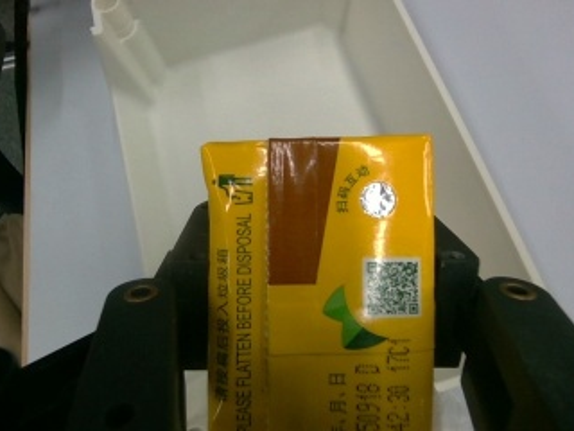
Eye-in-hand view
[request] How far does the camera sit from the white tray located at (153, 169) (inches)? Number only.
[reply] 11.7
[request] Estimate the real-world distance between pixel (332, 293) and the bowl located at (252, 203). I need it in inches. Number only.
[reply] Bowl not found.
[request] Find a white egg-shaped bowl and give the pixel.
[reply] White egg-shaped bowl not found.
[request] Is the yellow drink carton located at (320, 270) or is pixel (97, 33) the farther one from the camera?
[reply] pixel (97, 33)
